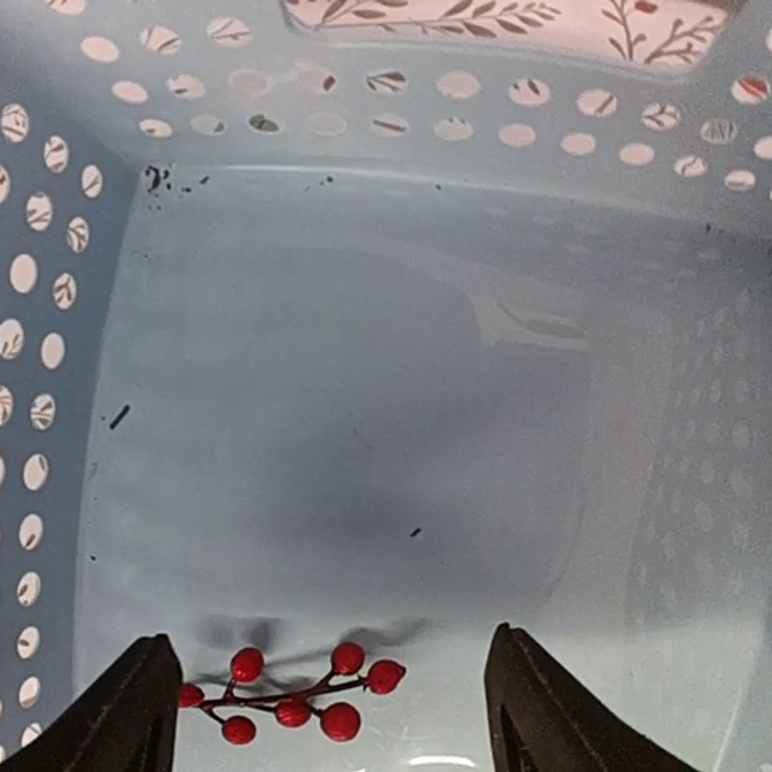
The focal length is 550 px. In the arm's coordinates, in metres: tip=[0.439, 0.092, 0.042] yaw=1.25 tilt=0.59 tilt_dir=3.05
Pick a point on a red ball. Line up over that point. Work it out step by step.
Red ball: pixel (340, 722)
Spot straight below the gripper: (348, 614)
Offset right in the picture ~ -0.002 m
Offset up in the picture ~ -0.028 m
Picture right, in the arm's axes = (cos(yaw), sin(yaw)) = (cos(1.25), sin(1.25)) = (0.315, 0.949)
Picture up, in the arm's axes = (-sin(yaw), cos(yaw)) = (-0.949, 0.315)
Move = offset right * picture right + offset up * picture up = -0.002 * (0.315, 0.949) + (-0.028) * (-0.949, 0.315) = (0.026, -0.011) m
New position = tip + move = (0.439, 0.092) + (0.026, -0.011) = (0.465, 0.081) m
Length of the move = sqrt(0.026**2 + (-0.011)**2) = 0.028 m
Already lined up (within 0.02 m)? 0.028 >= 0.02, so no
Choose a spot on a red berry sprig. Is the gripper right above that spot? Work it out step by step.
Red berry sprig: pixel (293, 708)
Spot straight below the gripper: (348, 614)
Offset right in the picture ~ -0.015 m
Offset up in the picture ~ -0.026 m
Picture right, in the arm's axes = (cos(yaw), sin(yaw)) = (cos(1.25), sin(1.25)) = (0.315, 0.949)
Picture up, in the arm's axes = (-sin(yaw), cos(yaw)) = (-0.949, 0.315)
Move = offset right * picture right + offset up * picture up = -0.015 * (0.315, 0.949) + (-0.026) * (-0.949, 0.315) = (0.020, -0.022) m
New position = tip + move = (0.439, 0.092) + (0.020, -0.022) = (0.459, 0.070) m
Length of the move = sqrt(0.020**2 + (-0.022)**2) = 0.030 m
Lined up (within 0.02 m)? 0.030 >= 0.02, so no
